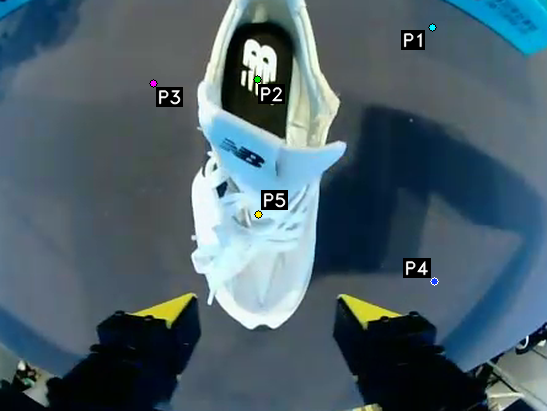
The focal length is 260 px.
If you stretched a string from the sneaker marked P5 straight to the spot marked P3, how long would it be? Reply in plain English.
The distance separating the sneaker marked P5 and the spot marked P3 is roughly 7.5 inches.
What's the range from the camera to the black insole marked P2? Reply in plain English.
From the look of it, the black insole marked P2 is 7.9 inches from the camera.
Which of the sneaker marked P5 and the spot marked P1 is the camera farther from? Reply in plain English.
In this photo, of the sneaker marked P5 and the spot marked P1, the more distant one is the spot marked P1.
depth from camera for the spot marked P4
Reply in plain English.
The z-distance from the camera to the spot marked P4 is 11.0 inches.
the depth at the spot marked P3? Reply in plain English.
From the lens, the spot marked P3 is about 9.0 inches away.
